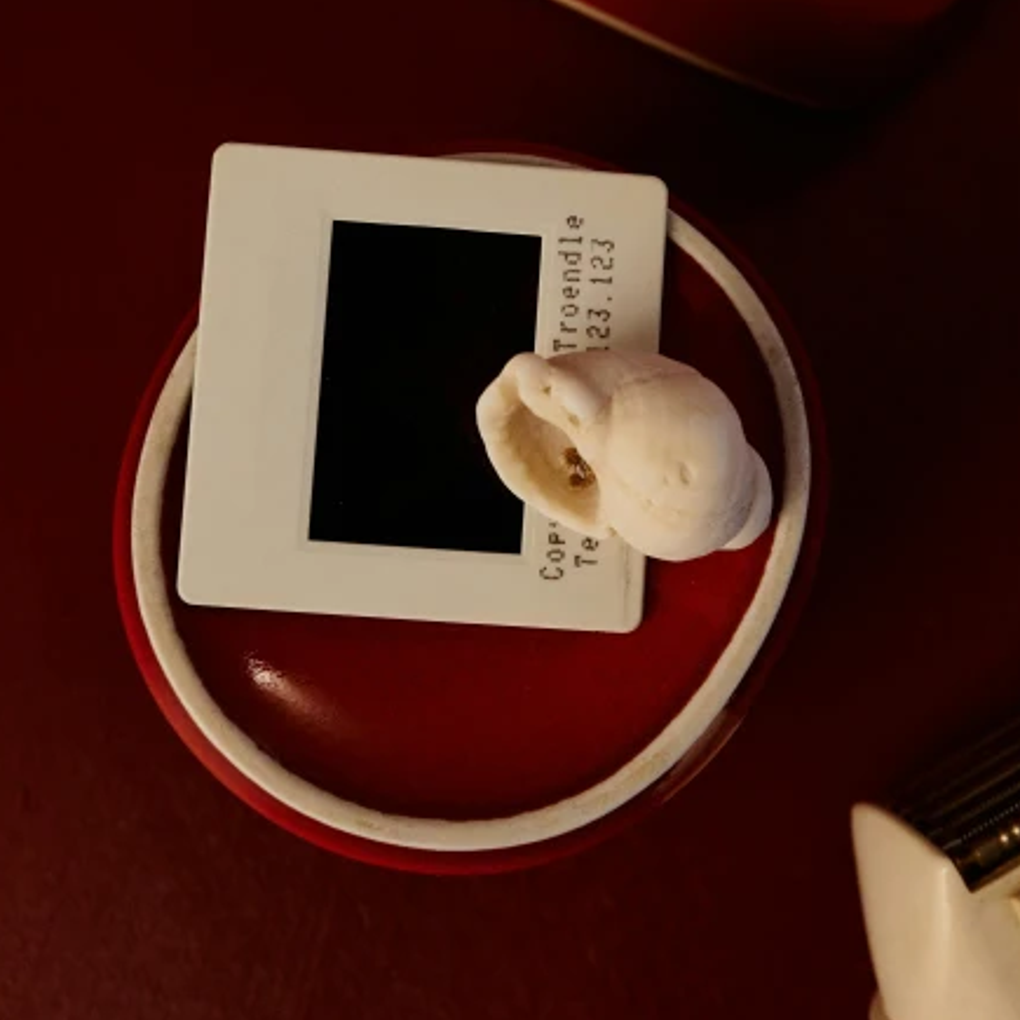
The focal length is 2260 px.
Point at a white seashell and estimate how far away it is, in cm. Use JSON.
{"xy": [627, 451], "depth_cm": 21.5}
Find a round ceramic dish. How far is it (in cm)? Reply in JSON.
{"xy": [481, 692], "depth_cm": 25.4}
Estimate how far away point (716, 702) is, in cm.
25.2
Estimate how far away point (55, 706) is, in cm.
29.6
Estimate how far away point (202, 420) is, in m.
0.251
